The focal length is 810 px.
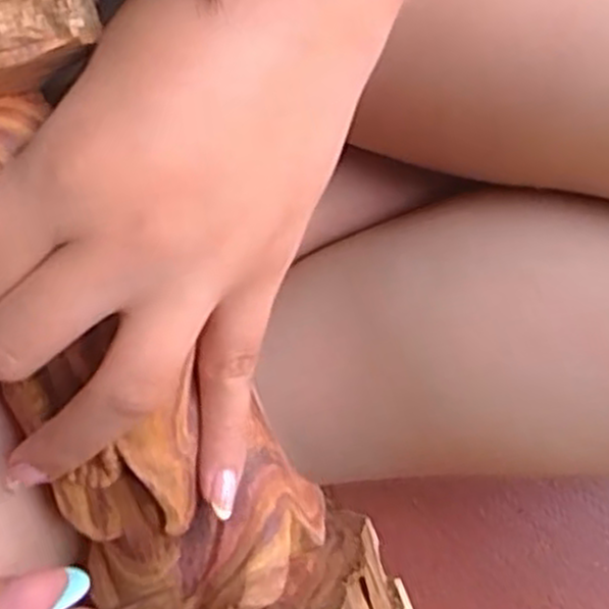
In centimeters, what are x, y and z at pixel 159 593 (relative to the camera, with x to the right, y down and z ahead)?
(-4.2, 8.4, 24.0)

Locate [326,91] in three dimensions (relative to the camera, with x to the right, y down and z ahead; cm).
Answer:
(0.6, -5.4, 20.4)

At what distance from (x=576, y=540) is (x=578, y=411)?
12.4 cm

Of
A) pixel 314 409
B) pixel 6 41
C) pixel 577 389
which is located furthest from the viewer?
pixel 314 409

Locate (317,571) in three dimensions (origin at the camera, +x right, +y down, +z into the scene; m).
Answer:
(0.004, 0.083, 0.256)

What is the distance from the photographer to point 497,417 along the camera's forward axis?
10.54 inches

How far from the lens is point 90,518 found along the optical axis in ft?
0.786

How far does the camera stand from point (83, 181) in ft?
0.593

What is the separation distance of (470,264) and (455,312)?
16 mm

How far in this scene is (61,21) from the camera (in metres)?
0.189

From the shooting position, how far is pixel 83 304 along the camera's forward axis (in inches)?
7.55

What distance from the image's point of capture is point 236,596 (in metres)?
0.226

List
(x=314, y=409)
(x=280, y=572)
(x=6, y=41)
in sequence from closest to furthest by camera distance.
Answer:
(x=6, y=41)
(x=280, y=572)
(x=314, y=409)

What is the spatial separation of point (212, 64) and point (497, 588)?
0.266 metres

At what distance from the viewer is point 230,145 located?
0.192 metres

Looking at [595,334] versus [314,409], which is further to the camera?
[314,409]

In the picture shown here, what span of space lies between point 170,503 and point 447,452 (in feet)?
0.337

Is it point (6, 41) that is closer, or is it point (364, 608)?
point (6, 41)

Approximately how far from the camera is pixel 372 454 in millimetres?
291

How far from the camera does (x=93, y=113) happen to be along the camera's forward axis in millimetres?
182

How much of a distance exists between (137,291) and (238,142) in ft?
0.140
